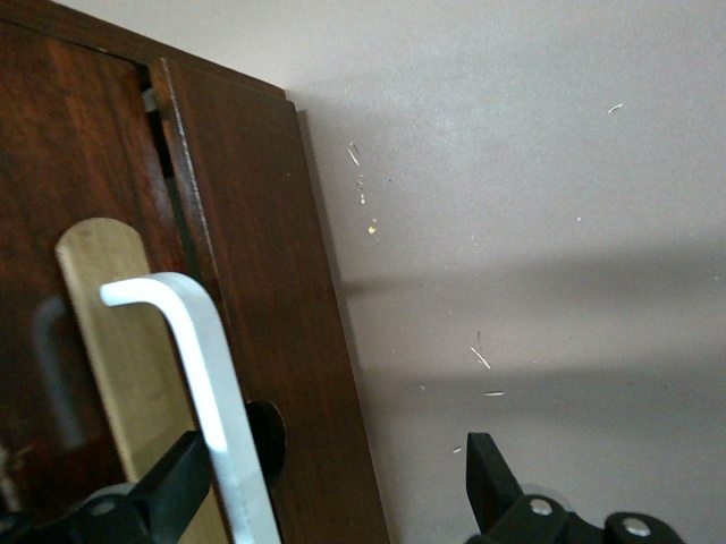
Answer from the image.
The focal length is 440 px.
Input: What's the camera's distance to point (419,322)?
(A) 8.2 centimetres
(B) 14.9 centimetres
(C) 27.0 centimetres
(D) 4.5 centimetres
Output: (C) 27.0 centimetres
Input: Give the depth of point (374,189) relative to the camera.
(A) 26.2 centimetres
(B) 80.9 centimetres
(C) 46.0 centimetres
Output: (A) 26.2 centimetres
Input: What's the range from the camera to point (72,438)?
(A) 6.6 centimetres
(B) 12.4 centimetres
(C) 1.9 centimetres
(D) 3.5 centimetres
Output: (B) 12.4 centimetres
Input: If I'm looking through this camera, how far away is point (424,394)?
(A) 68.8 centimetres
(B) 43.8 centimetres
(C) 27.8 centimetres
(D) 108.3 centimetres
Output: (C) 27.8 centimetres
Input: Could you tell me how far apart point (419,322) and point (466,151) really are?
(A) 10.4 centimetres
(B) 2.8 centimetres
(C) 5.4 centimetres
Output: (A) 10.4 centimetres
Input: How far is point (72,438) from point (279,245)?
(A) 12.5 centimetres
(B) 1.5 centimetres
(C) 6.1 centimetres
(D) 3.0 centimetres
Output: (A) 12.5 centimetres
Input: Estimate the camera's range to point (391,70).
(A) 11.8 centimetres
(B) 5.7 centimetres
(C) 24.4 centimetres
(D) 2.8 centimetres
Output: (C) 24.4 centimetres
